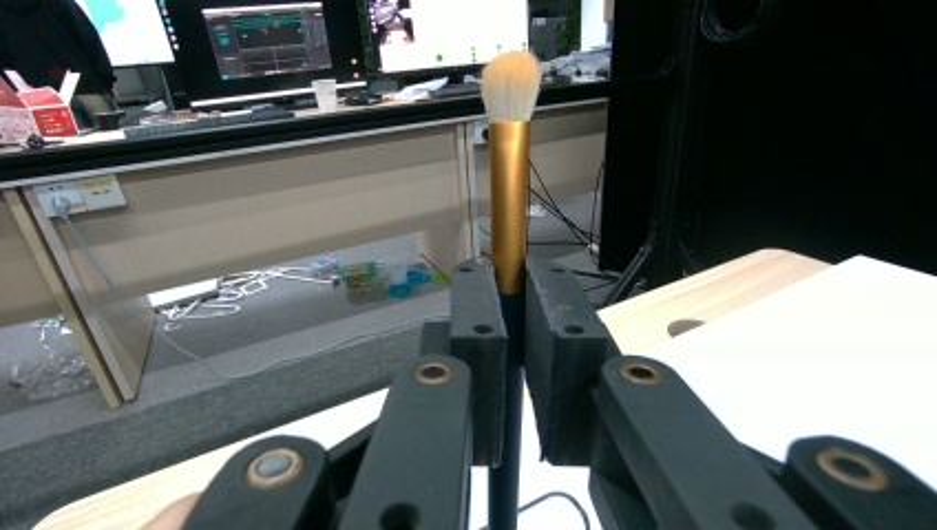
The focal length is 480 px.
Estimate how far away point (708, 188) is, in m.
1.33
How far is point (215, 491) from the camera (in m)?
0.05
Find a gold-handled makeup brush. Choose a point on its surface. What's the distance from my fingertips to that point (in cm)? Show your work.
Where the fingertips would meet: pixel (509, 297), depth ≈ 11.4 cm
Gold-handled makeup brush: pixel (511, 71), depth ≈ 9.8 cm
Ahead = object depth − fingertip depth = 9.8 − 11.4 = -1.6 cm
Right of the fingertips ≈ -0.1 cm
Down from the fingertips ≈ -4.7 cm
Distance = √(ahead² + right² + down²) = √((-1.6)² + (-0.1)² + (-4.7)²) = 5.0 cm
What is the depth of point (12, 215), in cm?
117.2
